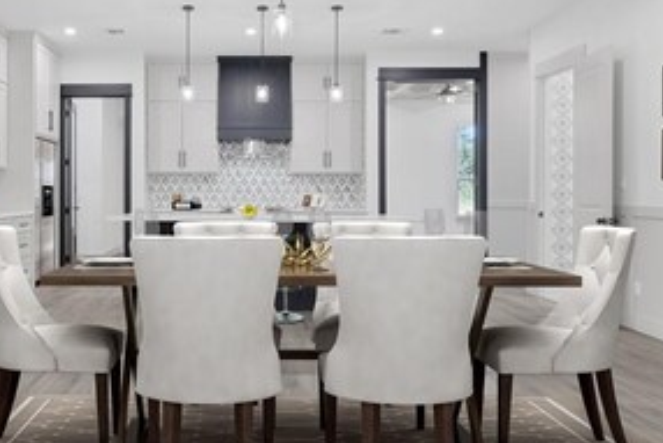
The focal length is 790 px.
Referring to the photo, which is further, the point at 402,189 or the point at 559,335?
the point at 402,189

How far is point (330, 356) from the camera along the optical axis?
2645 mm

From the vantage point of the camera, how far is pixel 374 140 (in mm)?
9482

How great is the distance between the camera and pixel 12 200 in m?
7.90

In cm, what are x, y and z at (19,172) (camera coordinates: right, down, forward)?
(-325, -51, 788)

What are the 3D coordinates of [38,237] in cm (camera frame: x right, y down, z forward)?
(-308, 17, 796)

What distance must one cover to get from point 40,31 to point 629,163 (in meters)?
5.74

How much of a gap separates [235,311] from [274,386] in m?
0.30

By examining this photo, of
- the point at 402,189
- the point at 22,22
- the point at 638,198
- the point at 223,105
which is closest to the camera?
the point at 638,198

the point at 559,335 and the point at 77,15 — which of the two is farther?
the point at 77,15

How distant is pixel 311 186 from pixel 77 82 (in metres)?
3.16

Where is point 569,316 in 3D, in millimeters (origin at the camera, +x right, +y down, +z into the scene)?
(1074, 434, 3799)

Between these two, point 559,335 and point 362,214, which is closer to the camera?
point 559,335

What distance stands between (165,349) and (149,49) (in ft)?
23.2

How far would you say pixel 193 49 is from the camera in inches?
355

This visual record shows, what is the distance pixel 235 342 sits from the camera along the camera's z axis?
8.19 ft

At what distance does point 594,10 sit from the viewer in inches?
275

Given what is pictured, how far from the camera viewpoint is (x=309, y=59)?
31.8 feet

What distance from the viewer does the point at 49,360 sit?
115 inches

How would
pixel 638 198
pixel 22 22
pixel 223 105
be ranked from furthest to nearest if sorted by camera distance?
pixel 223 105 > pixel 22 22 > pixel 638 198

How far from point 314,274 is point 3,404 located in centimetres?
134

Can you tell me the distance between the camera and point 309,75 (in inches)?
385

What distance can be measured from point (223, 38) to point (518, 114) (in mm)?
3689
